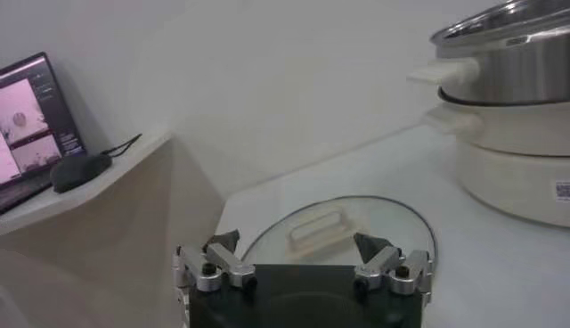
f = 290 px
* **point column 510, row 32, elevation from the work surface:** 216 millimetres
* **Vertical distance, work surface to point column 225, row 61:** 289 millimetres
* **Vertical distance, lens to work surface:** 277 millimetres
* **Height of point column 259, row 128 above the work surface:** 126 millimetres
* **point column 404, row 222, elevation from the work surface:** 0 millimetres
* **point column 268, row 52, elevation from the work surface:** 273 millimetres
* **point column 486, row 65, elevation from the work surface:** 189 millimetres
